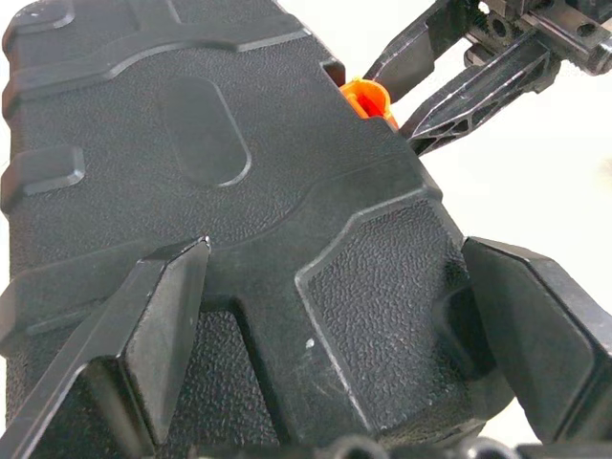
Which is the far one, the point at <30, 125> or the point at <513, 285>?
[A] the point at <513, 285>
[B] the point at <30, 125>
B

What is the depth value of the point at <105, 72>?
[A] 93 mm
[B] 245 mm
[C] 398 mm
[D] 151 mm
D

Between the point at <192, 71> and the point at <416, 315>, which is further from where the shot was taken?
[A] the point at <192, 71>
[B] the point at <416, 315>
A

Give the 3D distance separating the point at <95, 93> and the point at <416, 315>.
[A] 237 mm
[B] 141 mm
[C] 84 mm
B

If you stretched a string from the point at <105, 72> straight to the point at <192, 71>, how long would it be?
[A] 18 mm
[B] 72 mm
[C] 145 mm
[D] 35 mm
D

